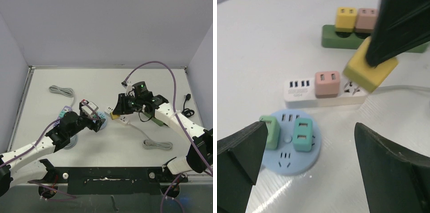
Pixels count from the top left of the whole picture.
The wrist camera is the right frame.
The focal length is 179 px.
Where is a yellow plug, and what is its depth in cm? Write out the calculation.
Pixel: (370, 69)
Edges: (350, 58), (381, 83)
Size in pixels = √((381 − 350)² + (83 − 58)²) = 40 px
Real size ≈ 4.0 cm
Distance = focal length × real size / size in pixels = 179 × 4.0 / 40 = 17.9 cm
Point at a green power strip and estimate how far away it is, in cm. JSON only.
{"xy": [329, 38], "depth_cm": 39.2}
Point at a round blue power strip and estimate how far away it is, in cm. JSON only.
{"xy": [287, 159], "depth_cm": 27.4}
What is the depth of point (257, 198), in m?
0.27
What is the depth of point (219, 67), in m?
0.38
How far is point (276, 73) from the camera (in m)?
0.38
